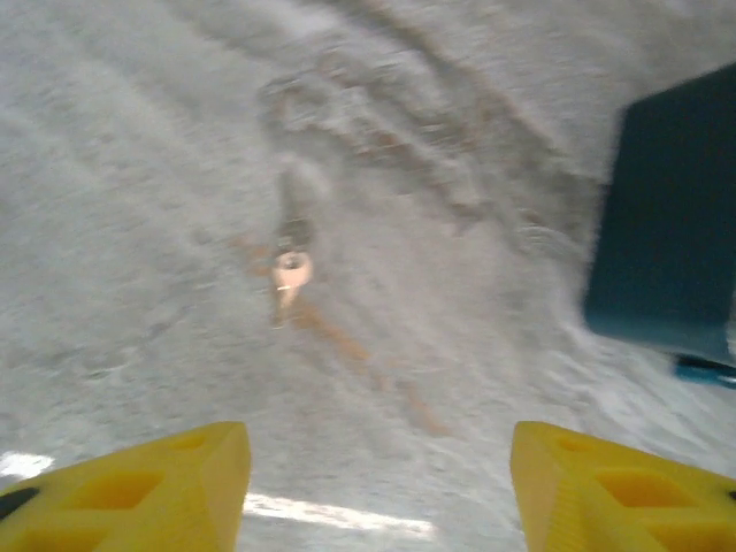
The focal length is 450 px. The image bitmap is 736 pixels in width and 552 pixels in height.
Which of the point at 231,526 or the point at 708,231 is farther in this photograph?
the point at 708,231

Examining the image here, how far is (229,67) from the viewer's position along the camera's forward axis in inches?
6.60

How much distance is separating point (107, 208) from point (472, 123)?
0.152 m

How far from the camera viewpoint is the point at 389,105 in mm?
189

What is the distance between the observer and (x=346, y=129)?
18.3 centimetres

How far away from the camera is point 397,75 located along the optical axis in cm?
19.0

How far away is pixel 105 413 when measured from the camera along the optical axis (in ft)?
0.513

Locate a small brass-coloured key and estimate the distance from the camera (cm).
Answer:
[290,267], 17.7 cm

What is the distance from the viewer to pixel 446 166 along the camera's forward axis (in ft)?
0.652

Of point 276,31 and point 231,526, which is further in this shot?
point 276,31

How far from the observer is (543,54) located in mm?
214

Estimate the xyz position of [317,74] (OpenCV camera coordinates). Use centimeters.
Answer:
(-1.9, -8.0, 17.9)

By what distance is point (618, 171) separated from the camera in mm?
223

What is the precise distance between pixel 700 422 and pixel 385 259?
0.214m

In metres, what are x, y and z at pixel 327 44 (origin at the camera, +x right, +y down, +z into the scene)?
(-0.015, -0.093, 0.180)

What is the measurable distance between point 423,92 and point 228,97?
0.082 meters

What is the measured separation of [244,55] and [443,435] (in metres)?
0.177
